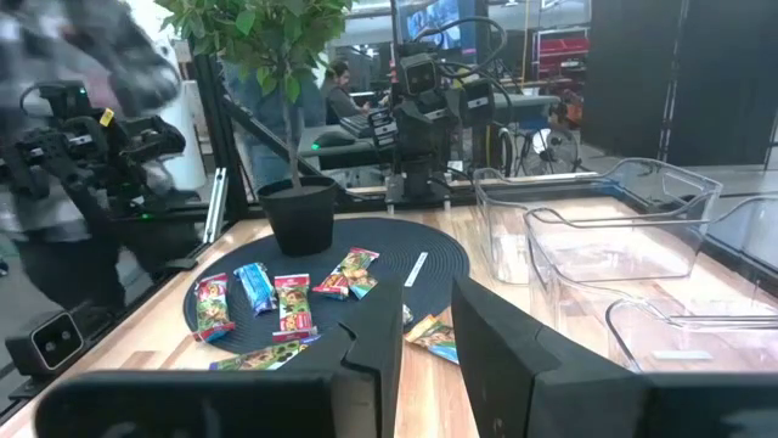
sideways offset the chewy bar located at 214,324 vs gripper left 0.196 metres
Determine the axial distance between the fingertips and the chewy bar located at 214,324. 0.251 metres
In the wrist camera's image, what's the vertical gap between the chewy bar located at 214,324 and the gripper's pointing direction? down 0.190 metres
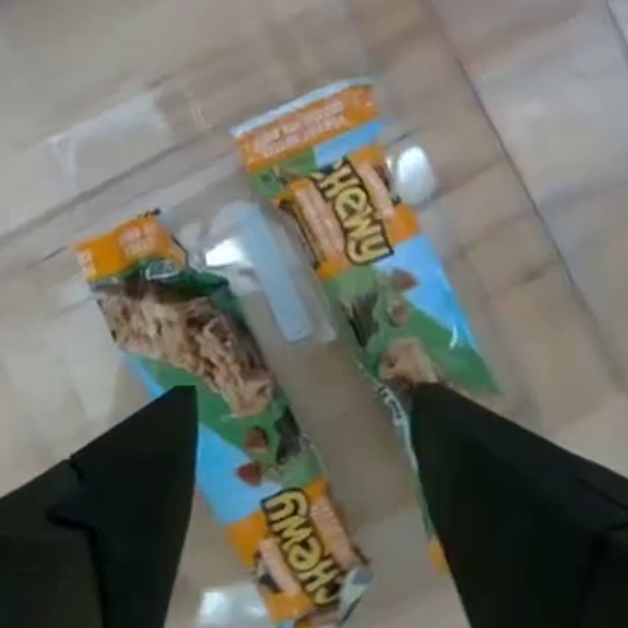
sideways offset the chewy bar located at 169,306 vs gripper left 0.034 metres
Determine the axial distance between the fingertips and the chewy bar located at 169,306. 0.062 metres
